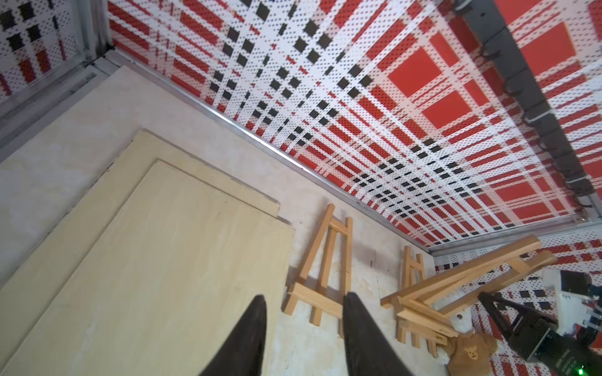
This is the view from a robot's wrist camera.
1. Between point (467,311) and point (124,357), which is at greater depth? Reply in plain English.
It would be point (467,311).
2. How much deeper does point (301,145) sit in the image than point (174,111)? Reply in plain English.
It's 160mm deeper.
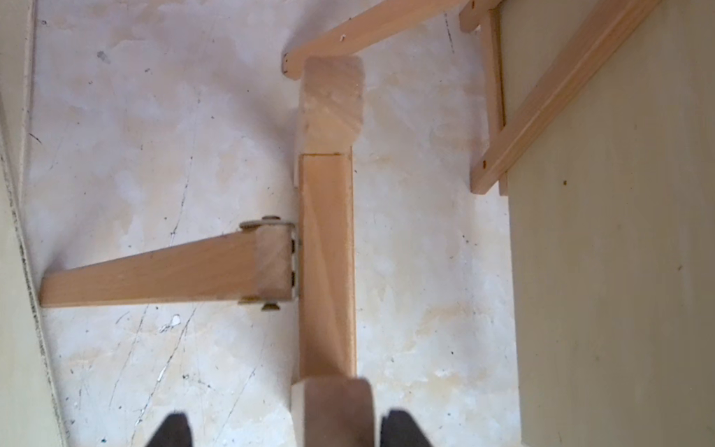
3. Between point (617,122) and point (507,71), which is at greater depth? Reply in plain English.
It would be point (507,71).
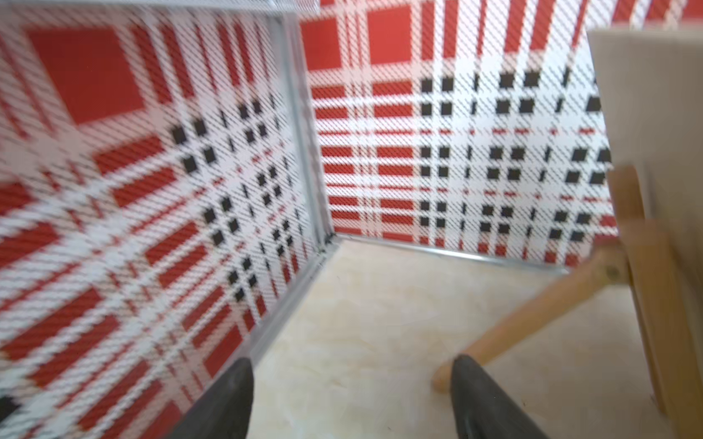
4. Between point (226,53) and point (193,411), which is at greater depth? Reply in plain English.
It would be point (226,53).
